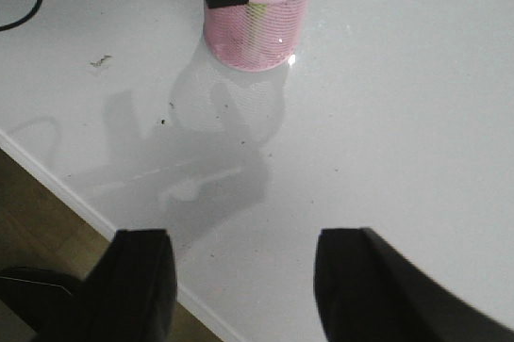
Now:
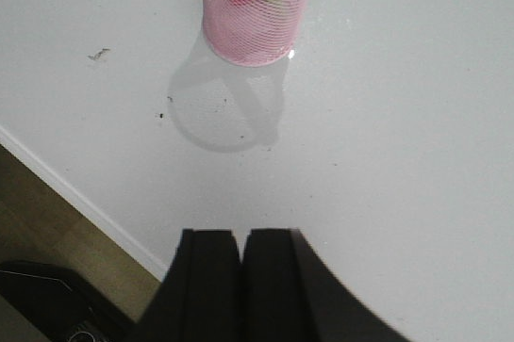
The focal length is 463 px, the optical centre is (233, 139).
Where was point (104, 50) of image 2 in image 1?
[105, 57]
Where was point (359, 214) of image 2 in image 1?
[361, 219]
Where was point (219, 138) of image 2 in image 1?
[220, 143]
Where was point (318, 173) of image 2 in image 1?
[319, 179]
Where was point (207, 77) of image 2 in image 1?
[208, 83]
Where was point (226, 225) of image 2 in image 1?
[227, 231]
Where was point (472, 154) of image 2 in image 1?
[473, 159]
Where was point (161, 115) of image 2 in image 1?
[163, 121]
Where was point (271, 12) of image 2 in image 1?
[271, 18]
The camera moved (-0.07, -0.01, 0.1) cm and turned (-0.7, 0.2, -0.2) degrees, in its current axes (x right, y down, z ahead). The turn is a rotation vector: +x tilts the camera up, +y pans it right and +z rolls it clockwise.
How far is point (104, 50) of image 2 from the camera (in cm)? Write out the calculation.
Match in image 1: (105, 57)
Lens distortion: small
Corrected for the turn = (105, 57) rotated by (0.7, -0.2, 0.2) degrees = (103, 51)
Parallax in x = 103 - 104 = -1 px, too small to triangulate
Estimated depth: about 38.3 cm
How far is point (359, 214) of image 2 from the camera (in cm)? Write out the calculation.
Match in image 1: (361, 219)
Lens distortion: small
Corrected for the turn = (361, 219) rotated by (0.7, -0.2, 0.2) degrees = (359, 214)
Parallax in x = 359 - 359 = 0 px, too small to triangulate
Estimated depth: about 34.8 cm
